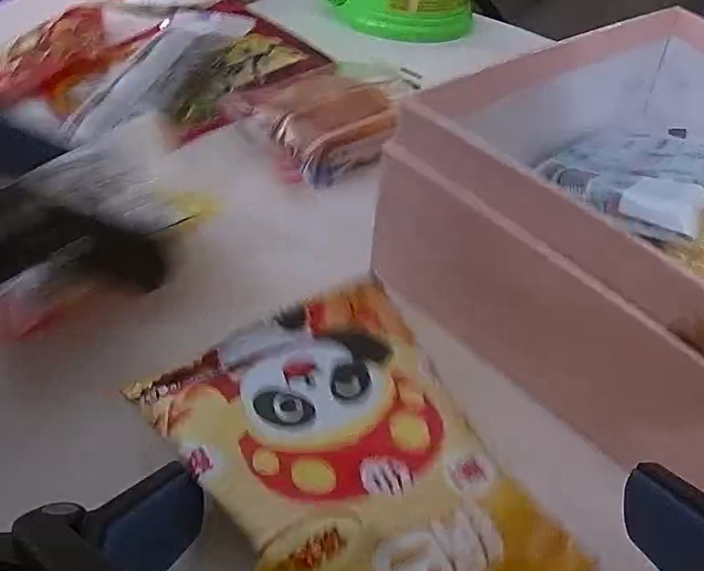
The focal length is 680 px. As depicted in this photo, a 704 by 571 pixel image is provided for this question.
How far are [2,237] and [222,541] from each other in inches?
3.49

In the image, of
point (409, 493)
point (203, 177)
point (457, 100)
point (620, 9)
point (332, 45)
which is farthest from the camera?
point (620, 9)

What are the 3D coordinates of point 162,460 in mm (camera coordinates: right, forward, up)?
(-51, 173, -46)

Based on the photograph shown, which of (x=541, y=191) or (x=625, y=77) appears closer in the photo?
(x=541, y=191)

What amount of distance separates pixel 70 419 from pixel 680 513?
0.157 meters

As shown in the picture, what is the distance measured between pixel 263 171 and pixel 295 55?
8.2 centimetres

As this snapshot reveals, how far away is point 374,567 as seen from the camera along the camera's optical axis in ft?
0.435

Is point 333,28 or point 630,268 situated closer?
point 630,268

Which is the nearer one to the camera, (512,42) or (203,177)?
(203,177)

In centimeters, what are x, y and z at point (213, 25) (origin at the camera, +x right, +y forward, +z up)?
(-6.7, 30.3, 12.3)

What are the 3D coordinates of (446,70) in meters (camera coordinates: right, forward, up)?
(0.049, 0.351, 0.116)

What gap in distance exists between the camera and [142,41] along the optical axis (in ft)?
1.072

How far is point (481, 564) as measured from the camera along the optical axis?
5.41 inches

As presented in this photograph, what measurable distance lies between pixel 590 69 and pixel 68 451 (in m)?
0.232

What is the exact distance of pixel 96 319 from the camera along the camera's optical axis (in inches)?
8.12

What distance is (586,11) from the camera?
1.882 metres

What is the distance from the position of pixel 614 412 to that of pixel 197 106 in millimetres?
212

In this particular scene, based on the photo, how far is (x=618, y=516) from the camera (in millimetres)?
168

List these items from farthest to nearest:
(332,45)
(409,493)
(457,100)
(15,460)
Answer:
(332,45), (457,100), (15,460), (409,493)

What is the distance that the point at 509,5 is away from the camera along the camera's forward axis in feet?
5.897

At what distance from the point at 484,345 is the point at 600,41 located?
5.42 inches

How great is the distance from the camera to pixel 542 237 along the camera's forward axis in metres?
0.170

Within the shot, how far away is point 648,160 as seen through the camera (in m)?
0.245
